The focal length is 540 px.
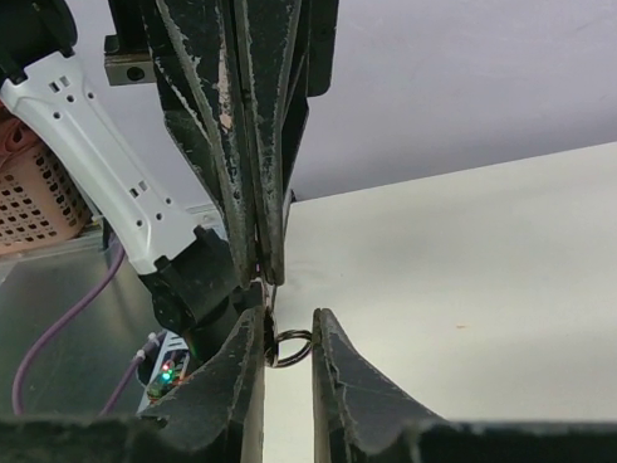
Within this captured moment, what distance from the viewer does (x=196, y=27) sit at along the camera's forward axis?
0.447 feet

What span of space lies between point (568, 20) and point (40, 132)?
601 millimetres

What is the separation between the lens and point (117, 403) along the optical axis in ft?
1.863

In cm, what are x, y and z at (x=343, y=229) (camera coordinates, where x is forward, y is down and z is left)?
(71.4, -0.2, -4.6)

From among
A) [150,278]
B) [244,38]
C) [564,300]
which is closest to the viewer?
[244,38]

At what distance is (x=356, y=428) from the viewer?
0.228 ft

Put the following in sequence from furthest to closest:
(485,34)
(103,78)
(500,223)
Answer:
(103,78)
(485,34)
(500,223)

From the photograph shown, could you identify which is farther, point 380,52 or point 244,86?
point 380,52

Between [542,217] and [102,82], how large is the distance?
59.6cm

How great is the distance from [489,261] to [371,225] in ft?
0.538

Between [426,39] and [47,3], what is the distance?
0.441 m

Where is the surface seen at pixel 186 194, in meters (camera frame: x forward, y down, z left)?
(0.861, -0.058, 0.193)

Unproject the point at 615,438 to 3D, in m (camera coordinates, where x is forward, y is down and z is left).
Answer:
(0.033, 0.013, -0.019)

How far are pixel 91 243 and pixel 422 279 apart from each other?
1.771 feet

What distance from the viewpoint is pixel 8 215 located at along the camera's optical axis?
0.842 meters

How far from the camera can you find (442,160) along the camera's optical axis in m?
0.791

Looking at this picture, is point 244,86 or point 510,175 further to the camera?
point 510,175

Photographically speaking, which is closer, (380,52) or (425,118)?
(380,52)

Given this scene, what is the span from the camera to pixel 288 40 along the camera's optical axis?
14.1 cm

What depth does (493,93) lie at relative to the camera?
0.726 m

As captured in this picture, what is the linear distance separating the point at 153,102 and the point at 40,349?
1.197ft

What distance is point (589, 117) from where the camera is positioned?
0.736 meters

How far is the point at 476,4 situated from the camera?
661mm
